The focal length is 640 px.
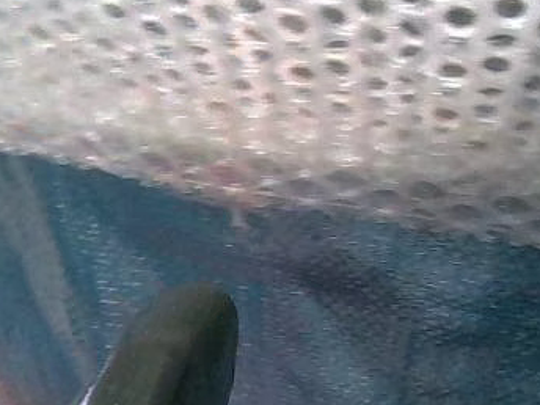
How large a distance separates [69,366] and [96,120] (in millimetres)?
124

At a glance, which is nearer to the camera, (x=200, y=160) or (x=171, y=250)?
(x=200, y=160)

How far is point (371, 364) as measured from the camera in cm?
17.4

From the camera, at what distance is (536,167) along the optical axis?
0.380 feet

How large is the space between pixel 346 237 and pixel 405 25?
6.1 cm

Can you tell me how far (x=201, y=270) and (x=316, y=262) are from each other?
3.5 centimetres

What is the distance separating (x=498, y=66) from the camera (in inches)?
4.09

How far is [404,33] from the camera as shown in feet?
0.344

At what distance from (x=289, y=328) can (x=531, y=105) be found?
9.6cm

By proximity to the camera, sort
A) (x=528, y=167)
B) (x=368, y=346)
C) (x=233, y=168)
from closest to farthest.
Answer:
(x=528, y=167), (x=233, y=168), (x=368, y=346)

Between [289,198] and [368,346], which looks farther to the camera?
[368,346]

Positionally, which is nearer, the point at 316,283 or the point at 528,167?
the point at 528,167

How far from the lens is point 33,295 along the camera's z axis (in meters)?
0.222

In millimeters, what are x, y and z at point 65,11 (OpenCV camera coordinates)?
(-37, -35, 127)

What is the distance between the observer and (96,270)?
19.6 centimetres

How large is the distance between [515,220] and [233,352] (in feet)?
0.211

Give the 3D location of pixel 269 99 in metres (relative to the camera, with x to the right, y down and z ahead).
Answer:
(0.000, -0.019, 0.123)

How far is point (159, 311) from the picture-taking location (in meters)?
0.085

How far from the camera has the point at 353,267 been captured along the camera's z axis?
156 mm

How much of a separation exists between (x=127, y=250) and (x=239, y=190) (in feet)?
0.181

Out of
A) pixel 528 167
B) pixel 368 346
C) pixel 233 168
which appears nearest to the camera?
pixel 528 167

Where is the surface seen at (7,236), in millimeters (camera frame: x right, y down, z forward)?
(-82, 11, 212)

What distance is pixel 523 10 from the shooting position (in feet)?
0.311
